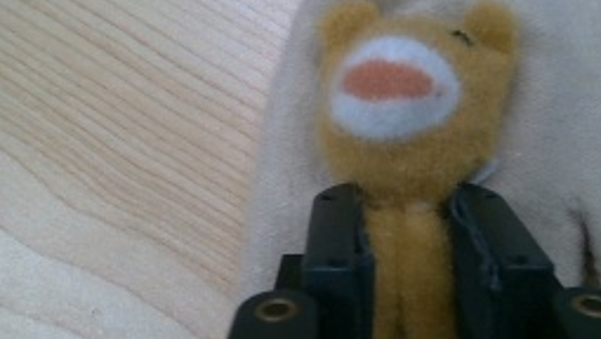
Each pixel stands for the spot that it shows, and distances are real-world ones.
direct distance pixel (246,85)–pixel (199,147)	1.9 cm
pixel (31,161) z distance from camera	13.6 cm
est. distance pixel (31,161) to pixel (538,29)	12.6 cm
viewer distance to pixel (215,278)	12.1 cm
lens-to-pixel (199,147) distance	13.0 cm
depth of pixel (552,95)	9.2 cm
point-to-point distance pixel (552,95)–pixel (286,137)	5.6 cm
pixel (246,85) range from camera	13.3 cm
